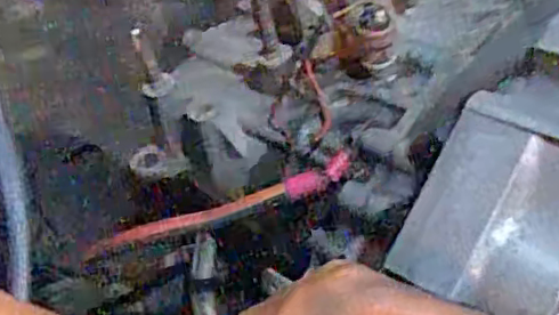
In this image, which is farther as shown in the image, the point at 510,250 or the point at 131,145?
the point at 131,145

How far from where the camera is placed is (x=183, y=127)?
516mm

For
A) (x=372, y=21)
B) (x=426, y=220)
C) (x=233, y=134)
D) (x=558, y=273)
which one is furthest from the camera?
(x=233, y=134)

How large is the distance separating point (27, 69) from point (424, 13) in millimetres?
277

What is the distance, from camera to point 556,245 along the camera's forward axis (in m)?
0.255

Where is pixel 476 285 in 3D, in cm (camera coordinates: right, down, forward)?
(7.2, 4.7, 26.2)

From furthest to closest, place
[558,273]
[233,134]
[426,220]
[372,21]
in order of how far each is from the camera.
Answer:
[233,134] → [372,21] → [426,220] → [558,273]

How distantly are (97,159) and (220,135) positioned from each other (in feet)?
0.315

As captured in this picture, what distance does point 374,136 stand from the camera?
1.376ft

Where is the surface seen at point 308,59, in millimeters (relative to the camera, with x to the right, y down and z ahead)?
(19, -64, 463)

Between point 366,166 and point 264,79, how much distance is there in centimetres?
11.0

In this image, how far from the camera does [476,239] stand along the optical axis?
267 mm

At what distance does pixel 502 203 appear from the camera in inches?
10.46

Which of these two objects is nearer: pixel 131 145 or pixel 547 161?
pixel 547 161

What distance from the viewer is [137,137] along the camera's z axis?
0.519 metres

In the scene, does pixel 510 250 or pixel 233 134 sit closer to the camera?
pixel 510 250

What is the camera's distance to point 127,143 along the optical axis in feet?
1.702

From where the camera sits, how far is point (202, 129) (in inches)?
20.16

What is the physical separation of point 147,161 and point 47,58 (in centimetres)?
10.3

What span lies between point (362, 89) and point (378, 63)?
0.76 inches

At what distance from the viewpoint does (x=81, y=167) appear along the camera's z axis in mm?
520

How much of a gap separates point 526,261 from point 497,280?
12mm

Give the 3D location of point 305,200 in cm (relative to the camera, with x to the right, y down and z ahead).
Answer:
(1.5, 2.6, 42.2)
